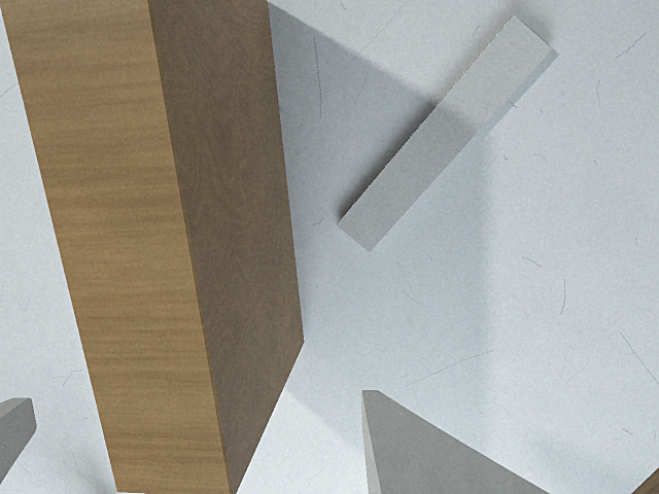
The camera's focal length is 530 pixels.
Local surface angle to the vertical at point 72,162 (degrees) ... 90°
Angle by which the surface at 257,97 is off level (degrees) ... 90°
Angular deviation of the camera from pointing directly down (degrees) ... 20°
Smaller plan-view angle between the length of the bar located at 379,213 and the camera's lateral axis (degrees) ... 52°
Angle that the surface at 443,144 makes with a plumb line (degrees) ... 90°
